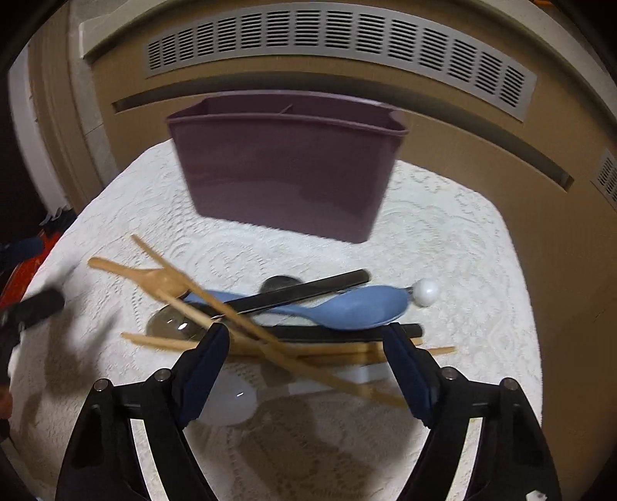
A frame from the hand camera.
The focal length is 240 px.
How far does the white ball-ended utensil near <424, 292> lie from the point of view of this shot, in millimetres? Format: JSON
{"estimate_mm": 165}
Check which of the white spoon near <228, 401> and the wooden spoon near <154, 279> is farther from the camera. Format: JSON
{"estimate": "wooden spoon"}
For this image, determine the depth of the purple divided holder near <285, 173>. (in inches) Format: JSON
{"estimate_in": 6.4}
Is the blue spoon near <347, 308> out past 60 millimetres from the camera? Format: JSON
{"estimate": true}
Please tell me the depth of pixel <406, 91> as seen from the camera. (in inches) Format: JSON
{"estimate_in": 8.6}
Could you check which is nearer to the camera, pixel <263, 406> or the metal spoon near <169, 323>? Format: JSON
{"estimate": "pixel <263, 406>"}
